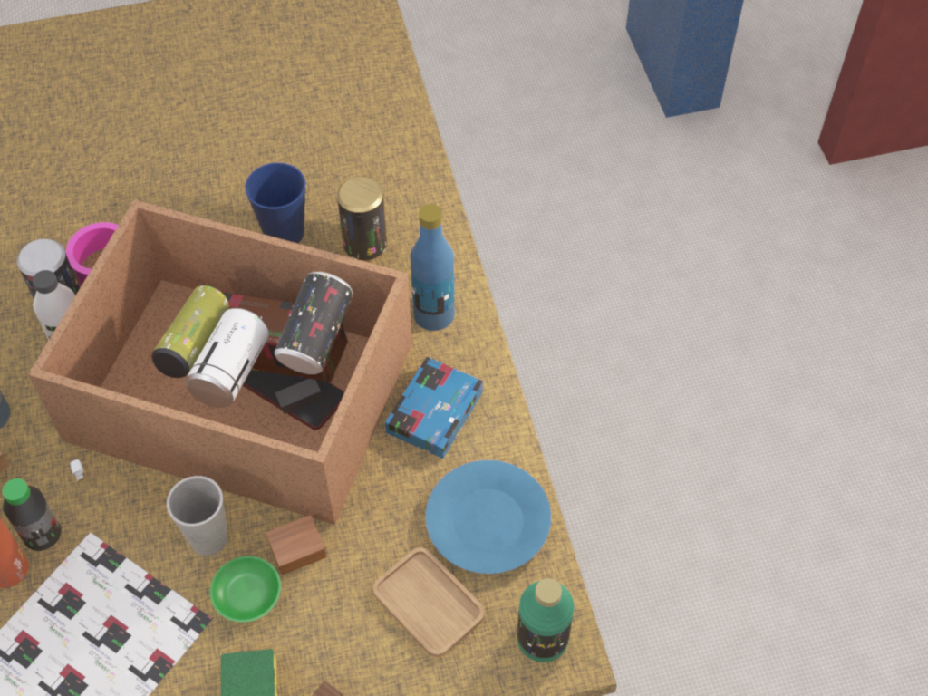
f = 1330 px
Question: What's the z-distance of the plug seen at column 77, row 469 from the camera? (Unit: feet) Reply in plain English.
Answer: Roughly 5.8 feet.

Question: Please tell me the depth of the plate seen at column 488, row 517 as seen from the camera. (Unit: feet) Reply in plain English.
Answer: 5.7 feet or so.

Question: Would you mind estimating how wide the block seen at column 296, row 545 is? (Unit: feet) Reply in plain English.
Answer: I'd estimate 0.2 feet.

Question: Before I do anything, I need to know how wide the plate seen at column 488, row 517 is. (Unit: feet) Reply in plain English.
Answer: Around 0.5 feet, I'd say.

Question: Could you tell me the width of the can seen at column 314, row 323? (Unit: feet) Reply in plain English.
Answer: Around 0.2 feet across.

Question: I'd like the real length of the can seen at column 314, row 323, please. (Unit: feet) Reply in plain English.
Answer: 0.4 feet, roughly.

